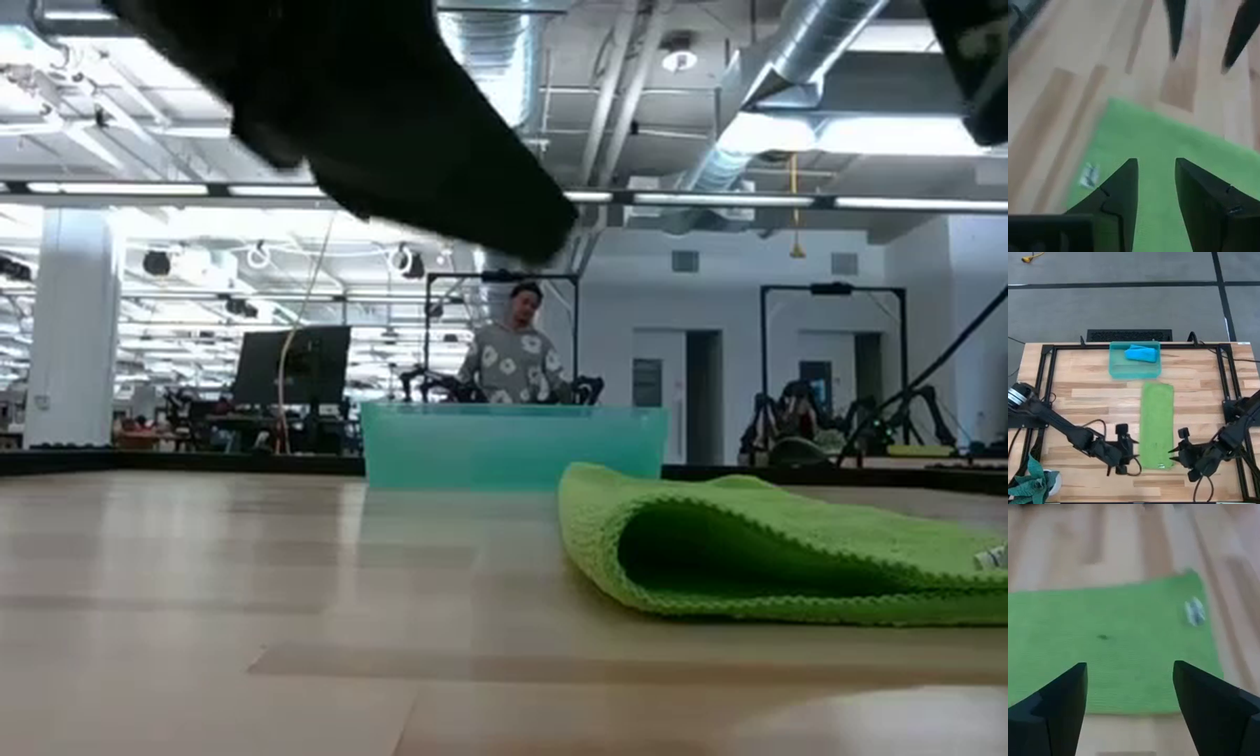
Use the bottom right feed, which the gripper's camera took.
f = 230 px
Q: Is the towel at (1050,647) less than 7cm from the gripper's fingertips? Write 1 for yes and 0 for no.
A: 0
